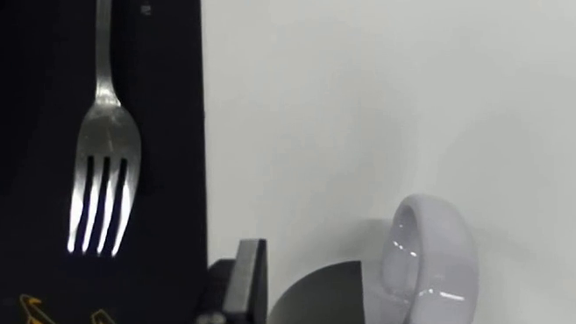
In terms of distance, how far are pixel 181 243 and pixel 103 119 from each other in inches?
2.49

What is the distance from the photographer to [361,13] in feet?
0.862

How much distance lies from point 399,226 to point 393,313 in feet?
0.120

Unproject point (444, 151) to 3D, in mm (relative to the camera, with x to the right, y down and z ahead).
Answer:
(68, -5, 273)

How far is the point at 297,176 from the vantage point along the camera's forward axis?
280mm

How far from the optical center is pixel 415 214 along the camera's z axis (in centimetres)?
23.3

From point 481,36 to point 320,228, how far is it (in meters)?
0.107

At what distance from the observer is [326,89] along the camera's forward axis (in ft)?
0.888

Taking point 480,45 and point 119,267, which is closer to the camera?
point 480,45

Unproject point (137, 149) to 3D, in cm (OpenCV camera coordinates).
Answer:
(-6.4, -0.5, 27.6)

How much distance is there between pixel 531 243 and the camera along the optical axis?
280mm

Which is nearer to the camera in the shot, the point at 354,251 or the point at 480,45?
the point at 480,45

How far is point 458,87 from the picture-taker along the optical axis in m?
0.267

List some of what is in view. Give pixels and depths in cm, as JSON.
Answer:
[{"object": "fork", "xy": [107, 135], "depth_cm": 27.5}, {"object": "black cup", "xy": [320, 314], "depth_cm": 24.0}]

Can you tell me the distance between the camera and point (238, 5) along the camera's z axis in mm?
265

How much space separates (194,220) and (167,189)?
1.8 cm

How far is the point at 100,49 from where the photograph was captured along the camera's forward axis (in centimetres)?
26.6
